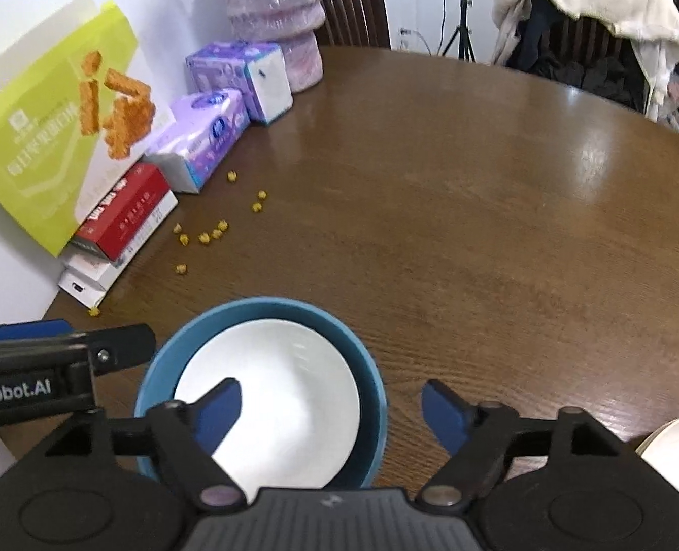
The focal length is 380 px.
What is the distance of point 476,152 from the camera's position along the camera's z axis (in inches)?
15.91

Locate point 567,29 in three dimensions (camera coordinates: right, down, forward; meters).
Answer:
(0.755, -0.831, 0.885)

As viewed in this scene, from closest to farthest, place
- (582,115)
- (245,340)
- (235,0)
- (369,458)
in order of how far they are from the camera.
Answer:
(369,458)
(245,340)
(235,0)
(582,115)

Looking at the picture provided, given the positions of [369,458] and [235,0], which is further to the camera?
[235,0]

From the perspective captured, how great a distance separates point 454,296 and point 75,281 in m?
0.400

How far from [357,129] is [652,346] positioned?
16.07 inches

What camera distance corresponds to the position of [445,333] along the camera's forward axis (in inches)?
11.20

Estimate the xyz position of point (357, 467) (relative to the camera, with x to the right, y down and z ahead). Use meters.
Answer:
(0.009, 0.096, 0.173)

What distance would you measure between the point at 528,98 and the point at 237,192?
44.4 cm

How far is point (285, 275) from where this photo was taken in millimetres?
332

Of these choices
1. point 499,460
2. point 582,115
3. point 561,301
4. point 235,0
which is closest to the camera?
point 499,460

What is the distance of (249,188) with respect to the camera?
0.404 meters

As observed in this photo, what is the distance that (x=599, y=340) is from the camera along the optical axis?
26.2cm

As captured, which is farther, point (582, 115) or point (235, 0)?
point (582, 115)

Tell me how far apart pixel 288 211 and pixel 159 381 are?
219 mm

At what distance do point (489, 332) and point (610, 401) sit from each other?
0.122m

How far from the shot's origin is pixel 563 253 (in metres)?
0.315

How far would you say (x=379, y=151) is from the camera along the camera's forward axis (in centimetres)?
41.7

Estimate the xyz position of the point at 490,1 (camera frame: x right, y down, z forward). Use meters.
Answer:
(0.645, -1.177, 1.199)

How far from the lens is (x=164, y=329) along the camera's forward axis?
1.028 feet

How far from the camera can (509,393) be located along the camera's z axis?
0.823 ft

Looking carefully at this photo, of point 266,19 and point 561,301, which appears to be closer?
point 561,301

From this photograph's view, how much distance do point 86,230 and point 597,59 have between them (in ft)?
4.811
